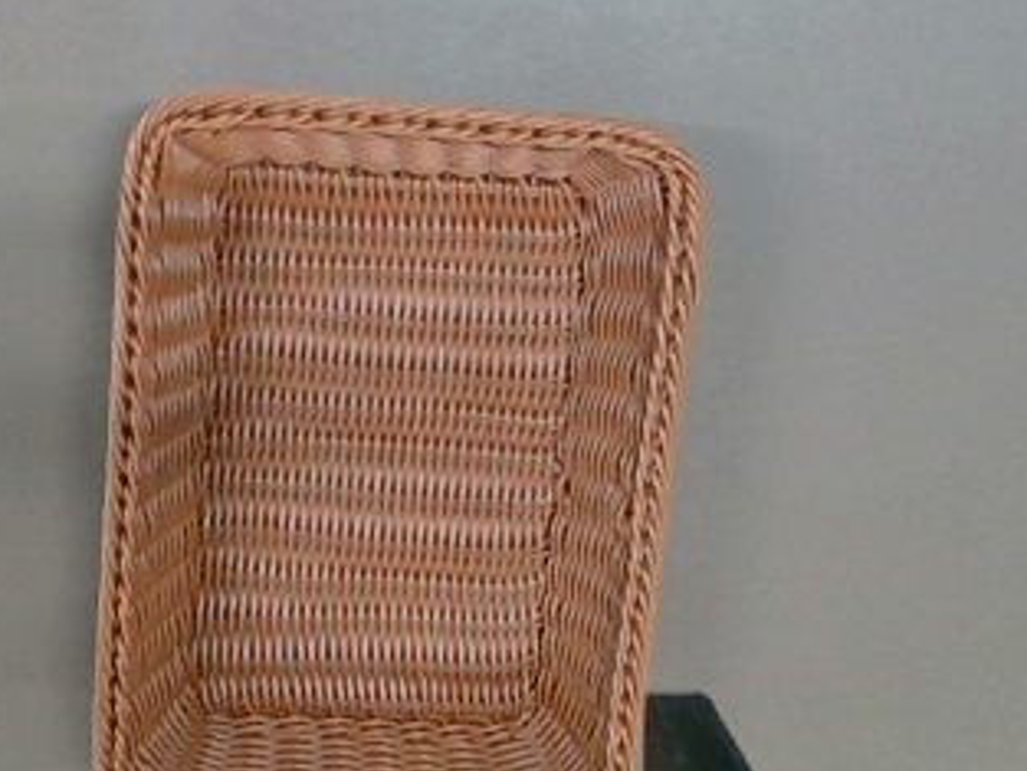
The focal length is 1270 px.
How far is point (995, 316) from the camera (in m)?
0.60
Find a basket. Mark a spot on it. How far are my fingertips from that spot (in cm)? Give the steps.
Where the fingertips would meet: at (272, 720), depth ~ 16.4 cm
Basket: at (401, 319), depth ~ 59.8 cm
Ahead = object depth - fingertip depth = 59.8 - 16.4 = 43.4 cm
Right of the fingertips ~ 3.2 cm
Down from the fingertips ~ -3.1 cm
Distance = sqrt(ahead**2 + right**2 + down**2) = sqrt(43.4**2 + 3.2**2 + (-3.1)**2) = 43.6 cm
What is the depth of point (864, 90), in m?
0.58
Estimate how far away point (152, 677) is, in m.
0.59
